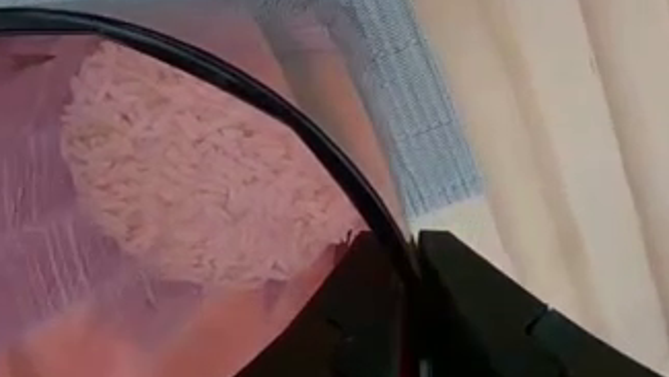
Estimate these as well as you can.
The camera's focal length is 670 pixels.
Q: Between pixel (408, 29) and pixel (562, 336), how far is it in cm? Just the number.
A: 17.7
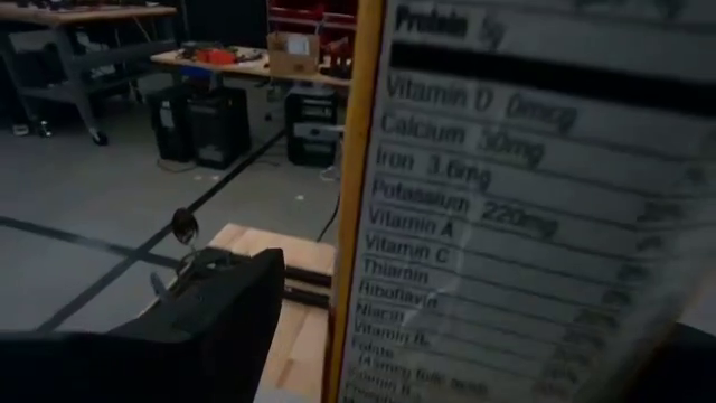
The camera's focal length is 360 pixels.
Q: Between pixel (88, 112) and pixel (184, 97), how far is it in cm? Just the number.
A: 93.7
